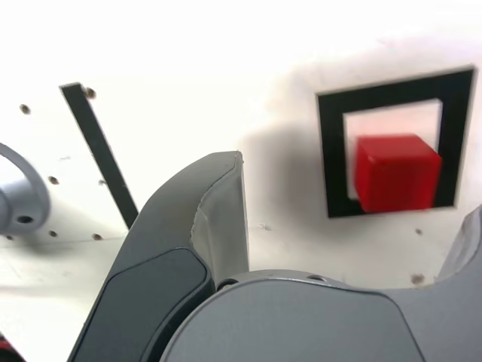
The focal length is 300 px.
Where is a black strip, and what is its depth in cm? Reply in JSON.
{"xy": [77, 102], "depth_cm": 23.1}
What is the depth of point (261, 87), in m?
0.205
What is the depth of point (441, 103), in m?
0.194
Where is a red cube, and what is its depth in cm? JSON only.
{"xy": [397, 167], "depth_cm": 17.8}
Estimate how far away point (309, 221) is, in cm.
25.4
